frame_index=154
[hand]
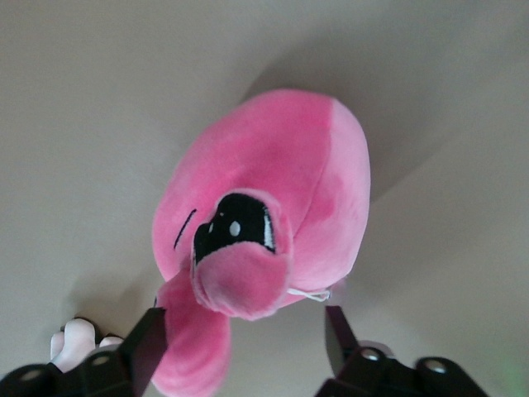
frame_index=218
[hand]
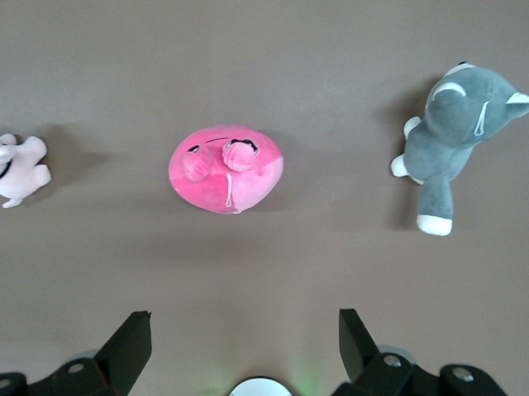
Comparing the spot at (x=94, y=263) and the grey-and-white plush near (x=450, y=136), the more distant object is the spot at (x=94, y=263).
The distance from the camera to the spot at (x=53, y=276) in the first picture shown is 429 mm.
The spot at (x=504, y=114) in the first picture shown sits 255 mm from the camera.
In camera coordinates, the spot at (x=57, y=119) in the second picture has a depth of 613 mm.
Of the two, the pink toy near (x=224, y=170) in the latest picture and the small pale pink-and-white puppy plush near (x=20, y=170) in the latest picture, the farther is the small pale pink-and-white puppy plush.
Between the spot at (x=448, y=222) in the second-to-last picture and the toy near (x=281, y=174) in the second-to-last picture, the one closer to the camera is the toy near (x=281, y=174) in the second-to-last picture.
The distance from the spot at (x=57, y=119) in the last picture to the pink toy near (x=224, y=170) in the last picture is 390 mm.
